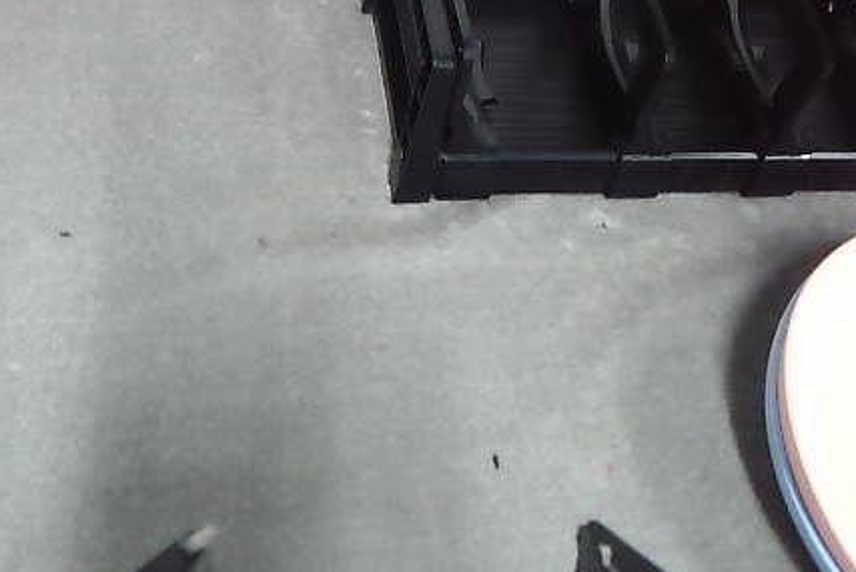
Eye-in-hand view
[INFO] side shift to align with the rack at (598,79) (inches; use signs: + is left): -3.5
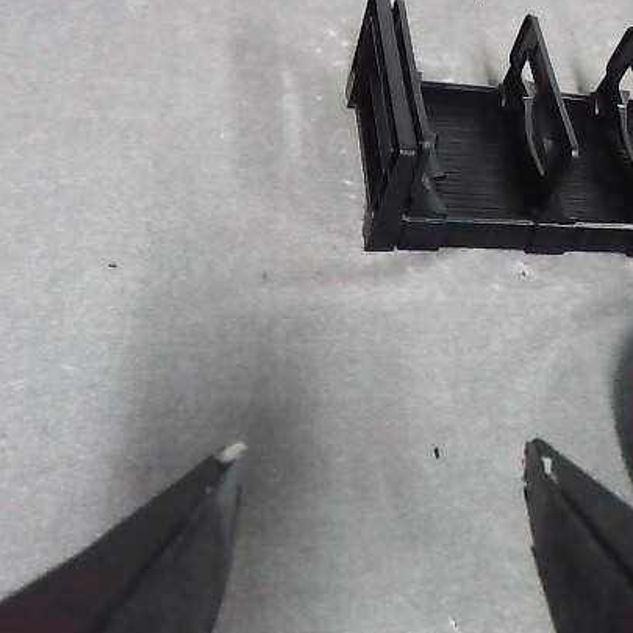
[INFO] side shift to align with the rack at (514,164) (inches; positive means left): -3.1
